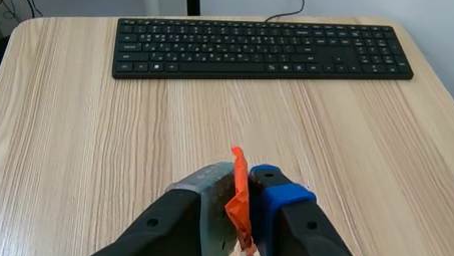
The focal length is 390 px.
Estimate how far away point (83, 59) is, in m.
0.514
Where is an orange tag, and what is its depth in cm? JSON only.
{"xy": [237, 209], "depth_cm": 11.1}
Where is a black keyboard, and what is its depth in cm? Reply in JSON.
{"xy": [153, 48], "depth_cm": 52.3}
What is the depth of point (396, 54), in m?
0.588
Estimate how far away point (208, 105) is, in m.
0.489
